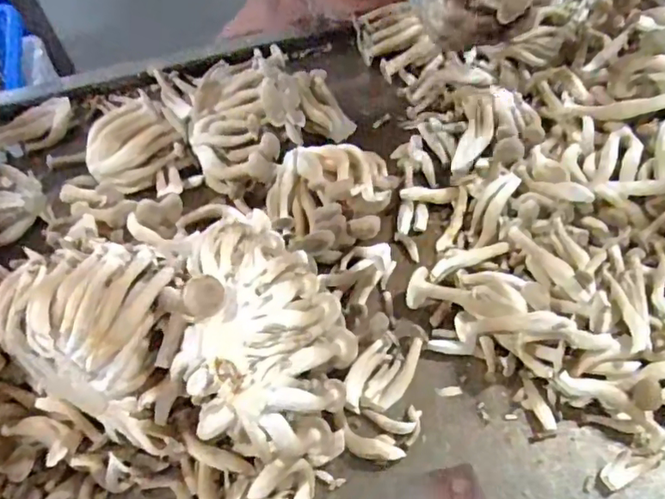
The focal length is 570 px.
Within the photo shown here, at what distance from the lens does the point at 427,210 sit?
67.4 centimetres

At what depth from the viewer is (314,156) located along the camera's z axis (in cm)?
62.5

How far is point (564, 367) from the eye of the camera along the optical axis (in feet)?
1.776

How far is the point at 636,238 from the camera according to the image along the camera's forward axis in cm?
60.6

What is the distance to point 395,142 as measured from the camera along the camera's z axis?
0.743m

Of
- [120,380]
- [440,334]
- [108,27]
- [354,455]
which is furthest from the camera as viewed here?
[108,27]

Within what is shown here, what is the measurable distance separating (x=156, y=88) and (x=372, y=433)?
587mm

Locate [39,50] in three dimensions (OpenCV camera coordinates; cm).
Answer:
(-68.1, -46.2, 131.8)

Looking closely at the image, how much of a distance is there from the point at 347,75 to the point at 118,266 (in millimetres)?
515

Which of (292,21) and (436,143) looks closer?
(436,143)

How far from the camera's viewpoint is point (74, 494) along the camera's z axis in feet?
1.707

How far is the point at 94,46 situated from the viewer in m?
1.349

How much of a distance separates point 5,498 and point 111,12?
1.099 metres

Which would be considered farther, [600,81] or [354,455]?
[600,81]

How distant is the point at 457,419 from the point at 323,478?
13.8cm

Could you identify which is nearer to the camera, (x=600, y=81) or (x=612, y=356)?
(x=612, y=356)

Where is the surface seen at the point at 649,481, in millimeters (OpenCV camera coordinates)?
(283, 207, 513)

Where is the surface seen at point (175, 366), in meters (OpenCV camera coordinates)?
(-0.130, 0.097, 0.474)

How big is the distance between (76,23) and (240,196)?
933 millimetres

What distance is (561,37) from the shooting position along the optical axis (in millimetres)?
782

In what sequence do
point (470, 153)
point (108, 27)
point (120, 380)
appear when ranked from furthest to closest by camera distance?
point (108, 27) > point (470, 153) > point (120, 380)

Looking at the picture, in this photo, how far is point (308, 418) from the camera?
1.673 ft

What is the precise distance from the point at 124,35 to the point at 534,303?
1164 mm
